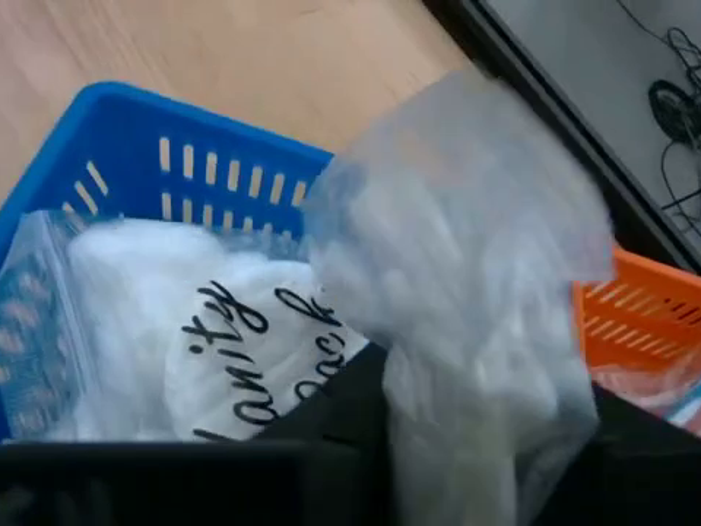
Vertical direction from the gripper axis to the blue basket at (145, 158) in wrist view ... up
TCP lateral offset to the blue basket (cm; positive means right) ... -8.6
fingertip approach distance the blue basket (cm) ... 4.7
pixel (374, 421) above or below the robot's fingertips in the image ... below
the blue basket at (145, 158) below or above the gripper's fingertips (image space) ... above
